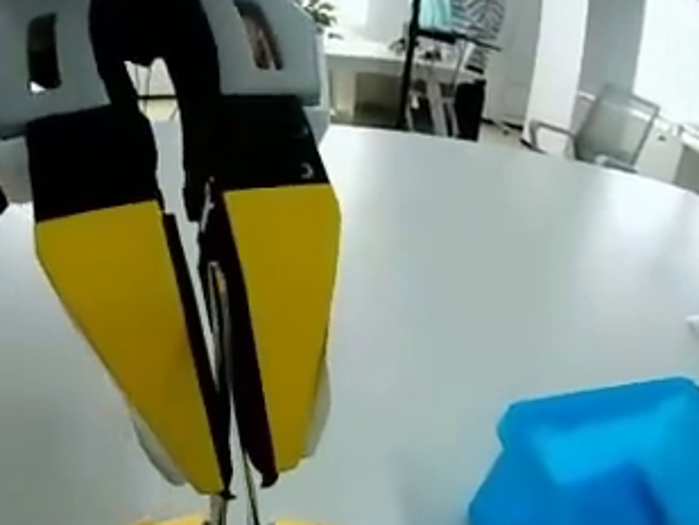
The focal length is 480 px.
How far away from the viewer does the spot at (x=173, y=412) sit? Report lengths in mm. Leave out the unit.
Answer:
67
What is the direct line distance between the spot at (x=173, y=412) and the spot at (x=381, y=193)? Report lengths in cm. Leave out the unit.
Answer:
39.2
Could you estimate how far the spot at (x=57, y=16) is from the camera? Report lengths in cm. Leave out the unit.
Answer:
7.9
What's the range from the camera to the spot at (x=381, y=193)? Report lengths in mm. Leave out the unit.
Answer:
445
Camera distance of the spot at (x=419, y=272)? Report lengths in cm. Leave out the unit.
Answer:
32.4
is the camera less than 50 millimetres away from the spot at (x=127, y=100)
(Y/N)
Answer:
N.
